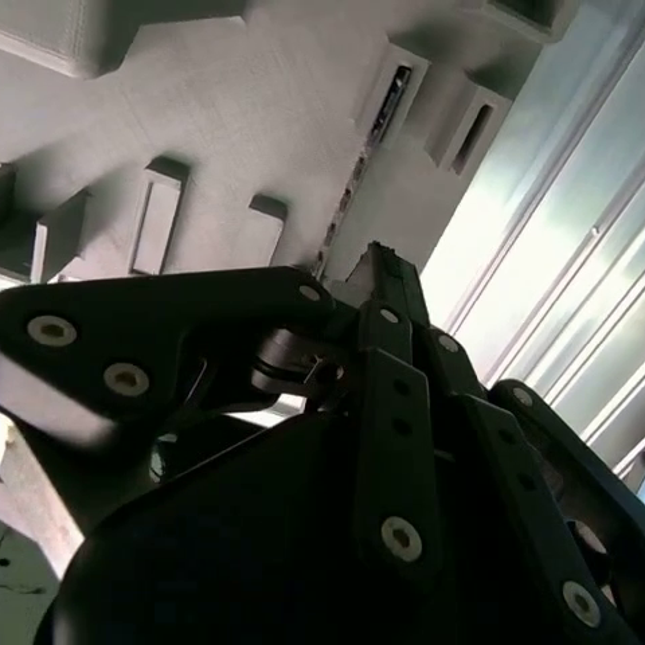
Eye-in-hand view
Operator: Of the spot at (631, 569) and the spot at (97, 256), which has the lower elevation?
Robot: the spot at (97, 256)
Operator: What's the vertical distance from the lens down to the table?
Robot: 24.1 centimeters
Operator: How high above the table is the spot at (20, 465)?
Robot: 18.7 centimeters
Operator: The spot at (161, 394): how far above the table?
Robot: 18.1 centimeters
